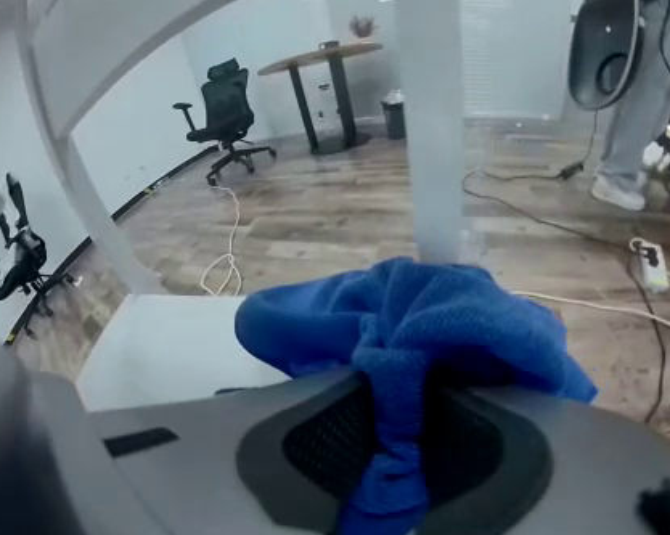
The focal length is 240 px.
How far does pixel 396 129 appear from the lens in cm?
169.8

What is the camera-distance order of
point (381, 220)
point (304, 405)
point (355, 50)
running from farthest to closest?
point (355, 50) → point (381, 220) → point (304, 405)

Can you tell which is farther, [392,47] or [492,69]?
[392,47]

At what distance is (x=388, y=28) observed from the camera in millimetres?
1591

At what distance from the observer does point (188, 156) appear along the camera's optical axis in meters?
3.273

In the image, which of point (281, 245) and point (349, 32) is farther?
point (349, 32)

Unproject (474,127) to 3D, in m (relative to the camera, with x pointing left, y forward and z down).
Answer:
(-1.121, 1.581, -1.187)

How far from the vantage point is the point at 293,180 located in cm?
160.4

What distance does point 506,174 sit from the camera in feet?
3.163

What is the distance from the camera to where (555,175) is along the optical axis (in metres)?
0.835

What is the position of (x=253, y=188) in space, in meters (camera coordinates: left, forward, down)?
(0.601, 1.704, -0.545)

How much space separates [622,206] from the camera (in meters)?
0.539

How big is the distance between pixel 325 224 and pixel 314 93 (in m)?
1.985

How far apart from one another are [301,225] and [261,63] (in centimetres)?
255.0

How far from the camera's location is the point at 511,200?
0.816 m

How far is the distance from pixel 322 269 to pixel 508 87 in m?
2.380

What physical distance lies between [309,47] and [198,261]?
2.381 m

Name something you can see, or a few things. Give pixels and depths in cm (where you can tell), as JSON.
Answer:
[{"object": "black office chair", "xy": [222, 113], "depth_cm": 204.9}, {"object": "standing person", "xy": [659, 73]}, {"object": "round-topped table", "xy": [318, 65]}]
